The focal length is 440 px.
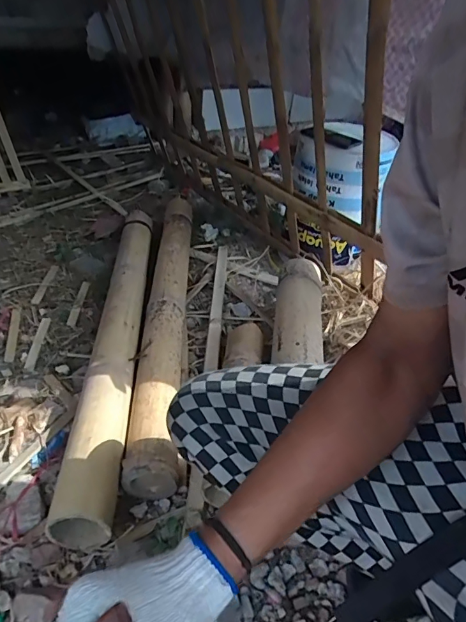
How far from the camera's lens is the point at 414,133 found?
0.288 metres

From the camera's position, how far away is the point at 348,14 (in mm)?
1217

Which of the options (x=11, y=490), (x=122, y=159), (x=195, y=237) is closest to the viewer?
(x=11, y=490)

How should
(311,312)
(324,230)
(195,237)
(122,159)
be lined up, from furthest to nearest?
1. (122,159)
2. (195,237)
3. (324,230)
4. (311,312)

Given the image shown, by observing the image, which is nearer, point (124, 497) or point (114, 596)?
point (114, 596)

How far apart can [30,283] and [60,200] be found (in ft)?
1.739

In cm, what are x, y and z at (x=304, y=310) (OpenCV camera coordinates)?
(15.2, -0.2, 93.5)

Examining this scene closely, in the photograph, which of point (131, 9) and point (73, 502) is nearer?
point (73, 502)

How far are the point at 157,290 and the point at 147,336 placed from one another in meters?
0.180

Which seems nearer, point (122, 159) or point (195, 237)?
point (195, 237)

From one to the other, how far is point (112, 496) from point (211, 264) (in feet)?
2.623

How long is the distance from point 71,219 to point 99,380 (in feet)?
2.583

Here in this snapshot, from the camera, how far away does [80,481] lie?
24.41 inches

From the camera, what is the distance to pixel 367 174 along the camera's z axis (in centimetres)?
91.1

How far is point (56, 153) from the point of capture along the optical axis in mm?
1921

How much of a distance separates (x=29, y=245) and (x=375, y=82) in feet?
3.109

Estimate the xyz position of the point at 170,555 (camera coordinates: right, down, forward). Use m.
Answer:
(-0.046, 0.182, 0.327)

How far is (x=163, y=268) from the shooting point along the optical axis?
113.7 centimetres

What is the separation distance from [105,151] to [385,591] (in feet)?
6.866

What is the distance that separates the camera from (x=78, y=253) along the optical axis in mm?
1230

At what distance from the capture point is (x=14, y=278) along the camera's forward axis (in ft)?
3.599

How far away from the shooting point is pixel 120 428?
714 millimetres

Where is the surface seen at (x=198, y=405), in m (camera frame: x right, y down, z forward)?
(-0.042, 0.114, 0.529)
